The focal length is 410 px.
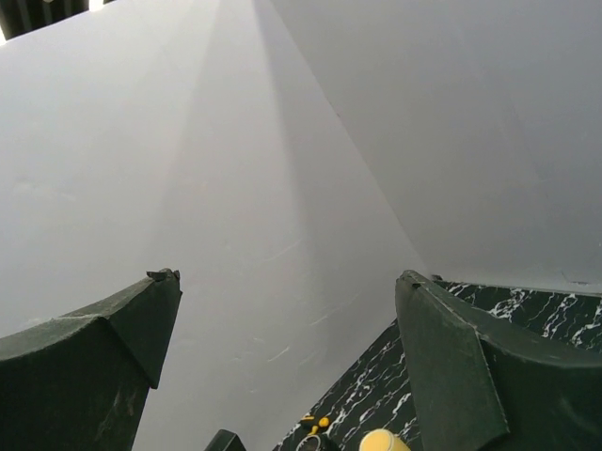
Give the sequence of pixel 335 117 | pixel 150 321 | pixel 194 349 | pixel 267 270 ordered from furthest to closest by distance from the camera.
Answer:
1. pixel 335 117
2. pixel 267 270
3. pixel 194 349
4. pixel 150 321

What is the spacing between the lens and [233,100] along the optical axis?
0.897 meters

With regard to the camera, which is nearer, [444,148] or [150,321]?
[150,321]

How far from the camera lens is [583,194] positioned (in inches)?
26.86

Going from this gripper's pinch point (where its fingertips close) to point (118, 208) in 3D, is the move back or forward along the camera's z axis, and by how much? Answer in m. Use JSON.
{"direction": "forward", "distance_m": 0.627}

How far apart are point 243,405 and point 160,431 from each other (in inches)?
6.79

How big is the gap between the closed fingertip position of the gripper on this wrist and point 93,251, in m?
0.711

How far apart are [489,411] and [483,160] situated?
810 mm

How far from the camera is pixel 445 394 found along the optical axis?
0.317ft

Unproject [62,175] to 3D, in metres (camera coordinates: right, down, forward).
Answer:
(-0.429, -0.091, 0.735)

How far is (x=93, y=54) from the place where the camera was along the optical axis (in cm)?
76.8

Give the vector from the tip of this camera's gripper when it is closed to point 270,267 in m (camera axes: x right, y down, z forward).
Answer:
(-0.063, 0.075, 0.767)

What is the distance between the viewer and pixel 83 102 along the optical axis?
75.6cm

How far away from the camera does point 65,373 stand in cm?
7.9

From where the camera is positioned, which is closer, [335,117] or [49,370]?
[49,370]

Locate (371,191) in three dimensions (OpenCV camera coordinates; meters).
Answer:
(0.182, -0.089, 1.061)

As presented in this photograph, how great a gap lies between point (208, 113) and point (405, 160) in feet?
1.500

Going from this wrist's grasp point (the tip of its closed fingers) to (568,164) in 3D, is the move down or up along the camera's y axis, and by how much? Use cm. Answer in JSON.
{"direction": "up", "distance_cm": 12.1}

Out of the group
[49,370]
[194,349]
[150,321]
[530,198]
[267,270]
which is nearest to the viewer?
[49,370]

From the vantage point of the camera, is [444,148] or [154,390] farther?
[444,148]

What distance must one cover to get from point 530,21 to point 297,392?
0.839m

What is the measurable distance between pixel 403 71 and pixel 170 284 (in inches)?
31.14

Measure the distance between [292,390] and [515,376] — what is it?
930 millimetres

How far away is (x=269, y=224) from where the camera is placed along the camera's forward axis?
0.921 meters

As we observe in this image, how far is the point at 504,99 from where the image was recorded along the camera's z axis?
69.5cm

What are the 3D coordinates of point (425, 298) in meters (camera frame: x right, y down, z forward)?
(0.034, 0.020, 0.112)

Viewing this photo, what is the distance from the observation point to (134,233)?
0.787m
